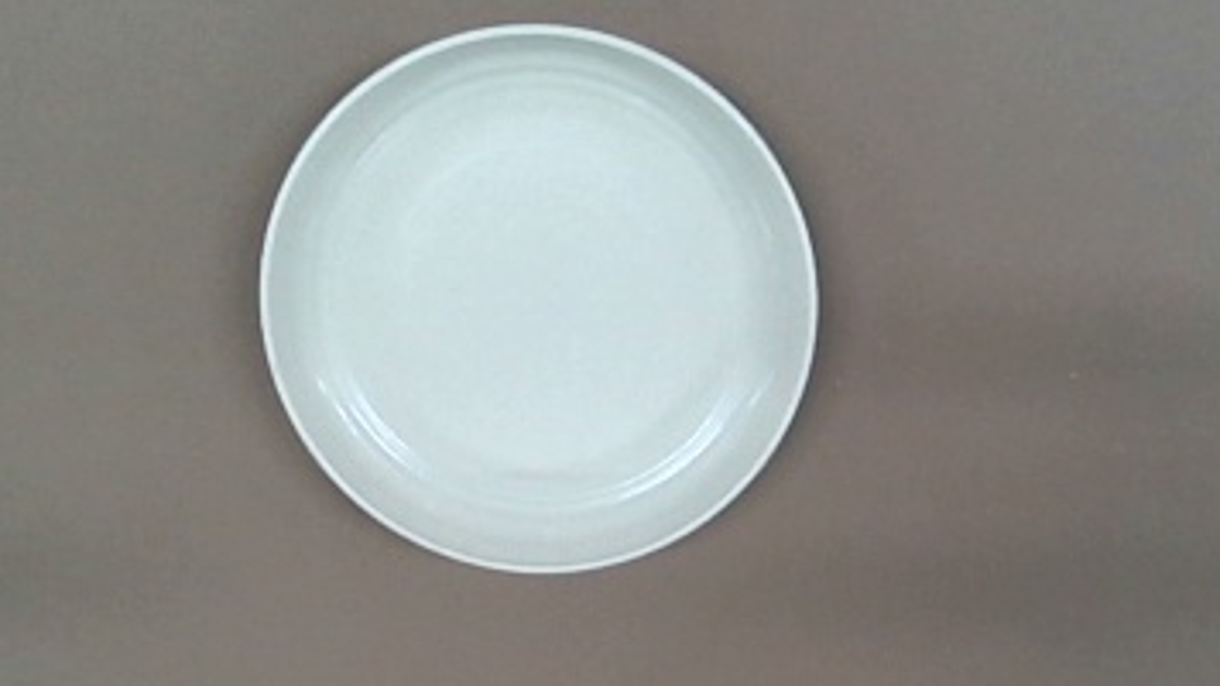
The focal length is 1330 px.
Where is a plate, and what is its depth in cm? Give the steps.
Pixel: (539, 279)
Edge pixels: (262, 298), (813, 298)
Apparent size = 813 - 262 = 551 px
True size ≈ 19.6 cm
Depth = focal length · true size / apparent size = 1330 · 19.6 / 551 = 47.3 cm
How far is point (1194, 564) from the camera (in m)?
0.55
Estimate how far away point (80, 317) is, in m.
0.49
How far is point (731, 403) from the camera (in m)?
0.50
